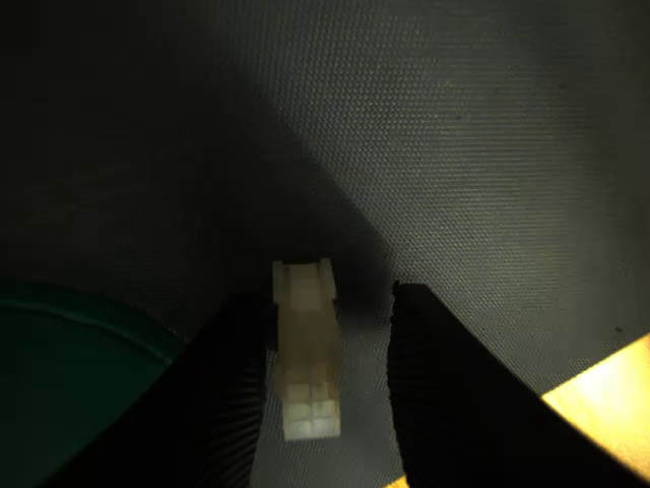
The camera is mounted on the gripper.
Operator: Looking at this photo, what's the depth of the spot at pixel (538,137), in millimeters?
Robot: 127 millimeters
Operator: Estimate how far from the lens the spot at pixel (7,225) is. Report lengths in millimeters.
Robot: 122 millimeters
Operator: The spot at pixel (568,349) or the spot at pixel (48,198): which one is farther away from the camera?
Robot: The spot at pixel (568,349)
